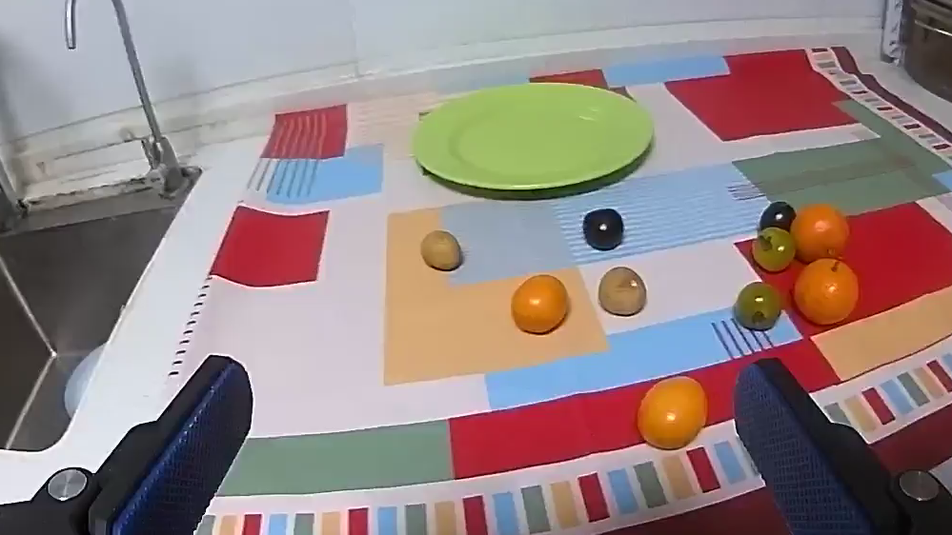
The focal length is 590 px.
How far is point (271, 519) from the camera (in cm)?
23.1
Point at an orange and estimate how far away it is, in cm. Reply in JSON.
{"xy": [830, 286], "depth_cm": 28.9}
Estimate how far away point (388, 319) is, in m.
0.35
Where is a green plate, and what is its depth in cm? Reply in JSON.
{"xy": [538, 135], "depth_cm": 54.2}
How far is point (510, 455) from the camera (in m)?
0.26
